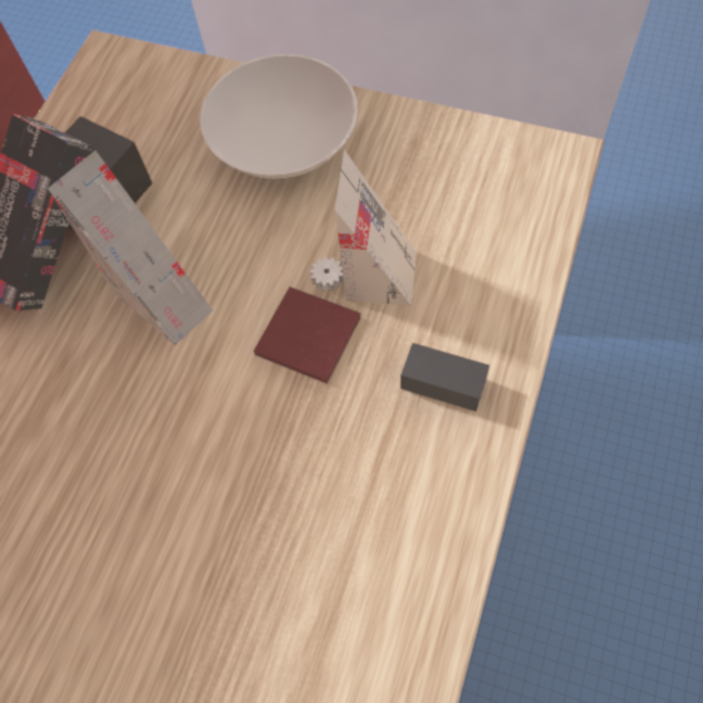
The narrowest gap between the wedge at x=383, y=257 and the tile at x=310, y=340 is 1.1 cm.
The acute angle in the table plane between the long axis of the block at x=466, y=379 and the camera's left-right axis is 20°.
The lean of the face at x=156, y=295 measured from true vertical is 28°.
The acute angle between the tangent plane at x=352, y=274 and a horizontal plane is 90°.
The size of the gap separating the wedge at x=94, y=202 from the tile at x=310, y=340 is 5.6 cm.
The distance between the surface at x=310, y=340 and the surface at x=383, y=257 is 9.6 cm.
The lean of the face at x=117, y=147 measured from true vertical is 89°.
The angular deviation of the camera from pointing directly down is 26°.
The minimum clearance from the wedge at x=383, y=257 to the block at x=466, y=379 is 5.1 cm.
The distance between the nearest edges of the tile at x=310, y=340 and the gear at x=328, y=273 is 1.1 cm.
